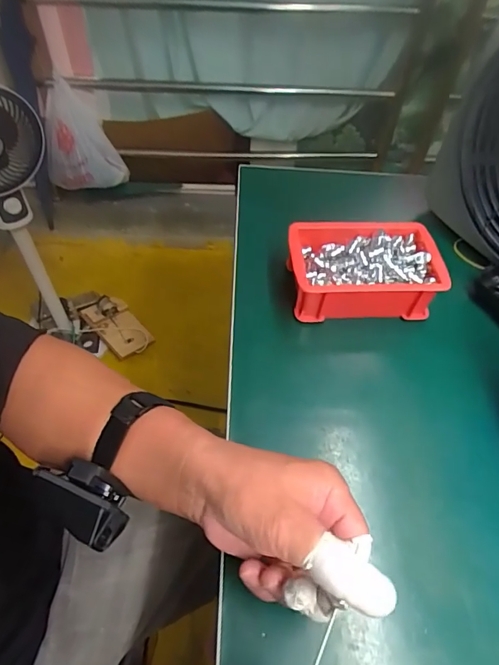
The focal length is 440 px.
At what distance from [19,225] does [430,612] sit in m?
1.130

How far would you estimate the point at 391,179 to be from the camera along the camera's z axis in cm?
61.2

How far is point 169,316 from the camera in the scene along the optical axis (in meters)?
1.655

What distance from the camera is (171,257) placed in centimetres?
172.1

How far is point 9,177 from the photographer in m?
1.001

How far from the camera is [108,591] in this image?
466 mm

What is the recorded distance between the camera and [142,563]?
49.7 centimetres

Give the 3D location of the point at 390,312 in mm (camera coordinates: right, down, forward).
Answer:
(144, -21, 451)

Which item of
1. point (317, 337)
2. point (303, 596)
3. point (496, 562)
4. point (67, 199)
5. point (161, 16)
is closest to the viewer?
point (303, 596)

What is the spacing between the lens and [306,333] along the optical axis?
17.98 inches

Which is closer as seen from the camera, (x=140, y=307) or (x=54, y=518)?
(x=54, y=518)

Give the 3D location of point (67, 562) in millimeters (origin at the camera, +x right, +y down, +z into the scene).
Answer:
(-186, 235, 450)

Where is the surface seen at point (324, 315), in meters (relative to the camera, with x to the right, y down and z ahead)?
(0.077, -0.017, 0.450)

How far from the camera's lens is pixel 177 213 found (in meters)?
1.695

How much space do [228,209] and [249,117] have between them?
13.57 inches

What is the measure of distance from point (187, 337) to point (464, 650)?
138.6 cm

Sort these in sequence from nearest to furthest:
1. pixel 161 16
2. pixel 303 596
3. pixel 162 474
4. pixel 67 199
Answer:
pixel 303 596 → pixel 162 474 → pixel 161 16 → pixel 67 199

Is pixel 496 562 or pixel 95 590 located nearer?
pixel 496 562

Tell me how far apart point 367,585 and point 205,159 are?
153.9 cm

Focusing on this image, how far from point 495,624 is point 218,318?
1.347 metres

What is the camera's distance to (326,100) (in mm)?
1368

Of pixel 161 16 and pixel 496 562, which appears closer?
pixel 496 562

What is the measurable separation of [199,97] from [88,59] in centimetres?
36.7
